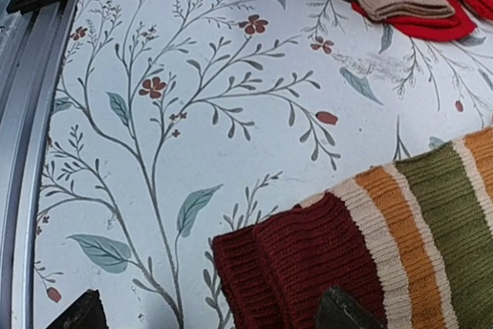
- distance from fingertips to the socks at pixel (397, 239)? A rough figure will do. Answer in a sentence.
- The socks at pixel (397, 239) is located 0.07 m from the end effector's fingertips.
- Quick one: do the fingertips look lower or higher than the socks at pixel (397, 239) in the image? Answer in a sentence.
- The fingertips are lower in the image.
